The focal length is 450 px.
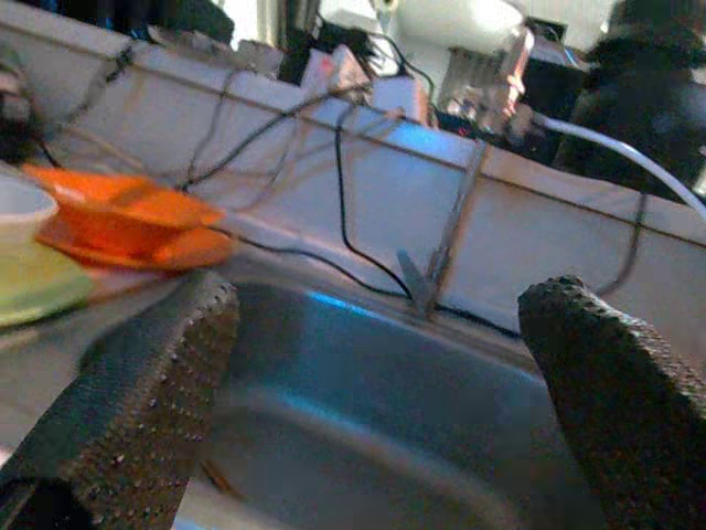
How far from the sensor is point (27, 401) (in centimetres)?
24.3

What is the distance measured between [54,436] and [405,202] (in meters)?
0.561

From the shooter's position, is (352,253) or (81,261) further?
(352,253)

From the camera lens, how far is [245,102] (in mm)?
619

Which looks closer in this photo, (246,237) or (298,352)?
(298,352)

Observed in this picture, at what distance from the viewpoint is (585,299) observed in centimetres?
8.4

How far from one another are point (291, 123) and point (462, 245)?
0.941ft

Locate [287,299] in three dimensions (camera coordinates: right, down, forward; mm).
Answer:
(-82, 50, 557)

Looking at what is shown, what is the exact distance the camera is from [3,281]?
0.329 m

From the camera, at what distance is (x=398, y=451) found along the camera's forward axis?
55.4cm

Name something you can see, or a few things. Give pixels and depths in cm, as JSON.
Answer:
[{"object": "thin metal tap", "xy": [420, 297], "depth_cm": 55.4}]

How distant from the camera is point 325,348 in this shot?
0.565 meters

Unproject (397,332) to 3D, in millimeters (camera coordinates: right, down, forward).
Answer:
(55, 89, 546)

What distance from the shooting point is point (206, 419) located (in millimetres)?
82

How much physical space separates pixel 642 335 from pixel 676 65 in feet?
2.364

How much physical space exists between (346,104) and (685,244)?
0.449m

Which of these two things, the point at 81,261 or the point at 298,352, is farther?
the point at 298,352

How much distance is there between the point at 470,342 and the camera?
549 mm
